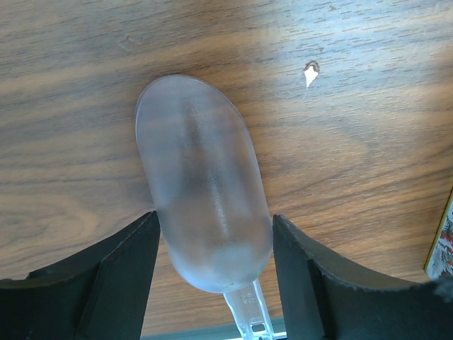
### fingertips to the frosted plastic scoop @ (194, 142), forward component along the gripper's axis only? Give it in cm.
0.9

